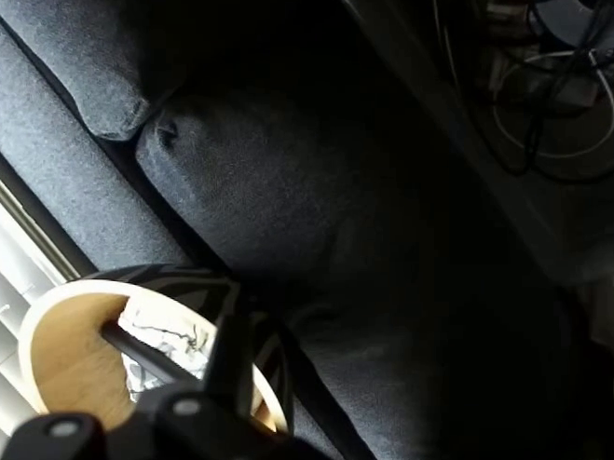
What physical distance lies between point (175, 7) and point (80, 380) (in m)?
0.417

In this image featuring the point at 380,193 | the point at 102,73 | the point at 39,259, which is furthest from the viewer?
the point at 39,259

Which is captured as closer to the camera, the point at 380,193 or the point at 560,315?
the point at 380,193

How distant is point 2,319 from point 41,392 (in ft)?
0.319

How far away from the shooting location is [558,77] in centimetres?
83.1

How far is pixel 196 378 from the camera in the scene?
2.279 ft

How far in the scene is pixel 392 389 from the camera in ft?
2.485

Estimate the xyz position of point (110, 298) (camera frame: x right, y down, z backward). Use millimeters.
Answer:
(-205, 72, -709)

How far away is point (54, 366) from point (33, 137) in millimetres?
246

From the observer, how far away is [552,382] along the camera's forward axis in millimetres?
823

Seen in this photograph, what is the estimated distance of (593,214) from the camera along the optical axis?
35.49 inches

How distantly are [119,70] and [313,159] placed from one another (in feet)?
0.665

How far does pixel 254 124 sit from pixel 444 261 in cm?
24.9

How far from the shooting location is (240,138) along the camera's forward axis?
2.265 ft

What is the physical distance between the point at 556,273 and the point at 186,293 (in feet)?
1.565

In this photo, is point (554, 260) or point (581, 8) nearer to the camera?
point (581, 8)

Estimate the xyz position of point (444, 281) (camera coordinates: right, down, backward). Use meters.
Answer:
(0.149, 0.057, -0.739)

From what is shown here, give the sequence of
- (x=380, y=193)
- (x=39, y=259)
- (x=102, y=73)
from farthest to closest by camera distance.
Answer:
(x=39, y=259) → (x=380, y=193) → (x=102, y=73)

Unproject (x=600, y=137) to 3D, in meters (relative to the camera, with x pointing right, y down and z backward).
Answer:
(0.368, -0.115, -0.867)

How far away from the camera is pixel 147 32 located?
633 mm

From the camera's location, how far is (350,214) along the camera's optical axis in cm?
70.5

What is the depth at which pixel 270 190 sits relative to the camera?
701 mm

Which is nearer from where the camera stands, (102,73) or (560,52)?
(102,73)
